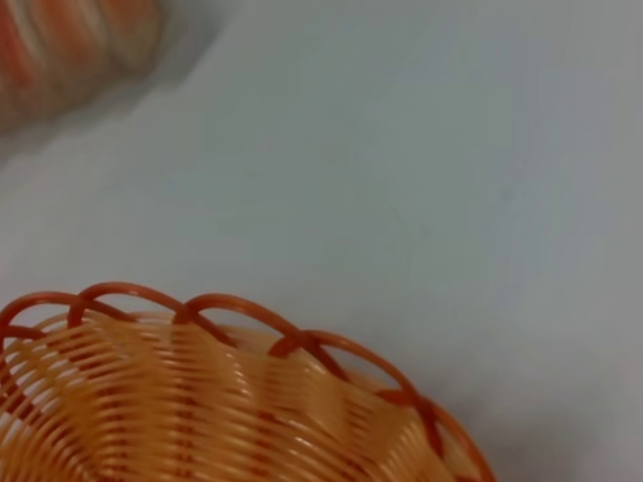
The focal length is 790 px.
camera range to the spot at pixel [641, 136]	23.3 cm
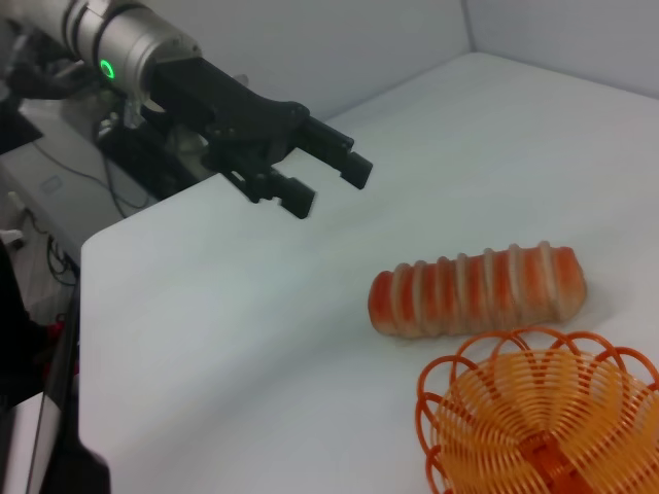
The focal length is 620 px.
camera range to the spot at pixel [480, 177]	60.1 cm
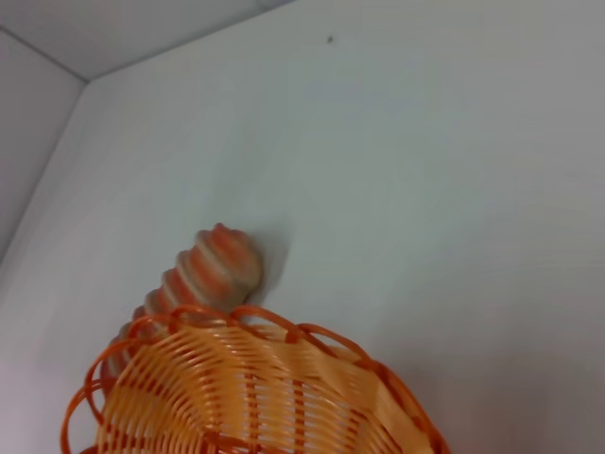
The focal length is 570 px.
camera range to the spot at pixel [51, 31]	72.1 cm
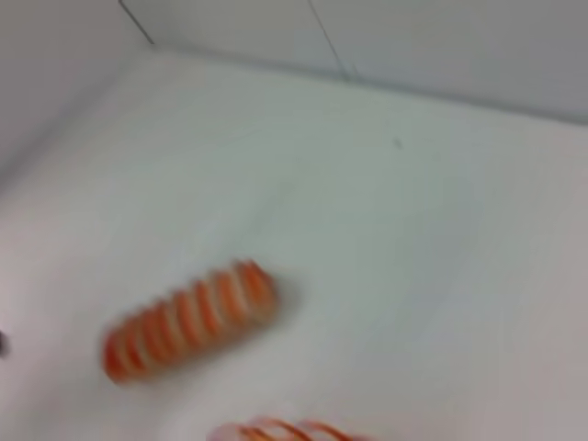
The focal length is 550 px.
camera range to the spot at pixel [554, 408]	30.6 cm
